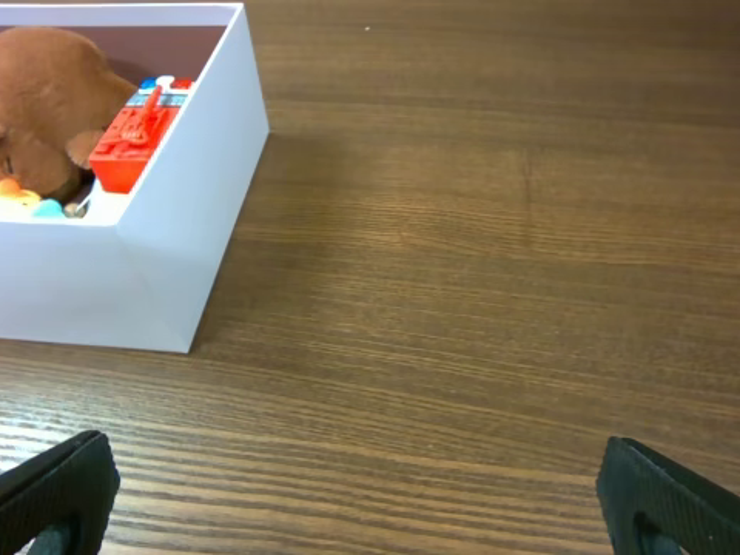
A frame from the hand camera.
1. Along the viewing direction, how far away is the point at 586,165?
33.6 cm
2. Give the depth of the point at 398,178 relative to the camera.
33.2 cm
3. Can you tell me which is farther away, the point at 327,313 or the point at 273,452?
the point at 327,313
4. What depth would a depth sensor at the camera report for the point at 269,193?
32.5 cm
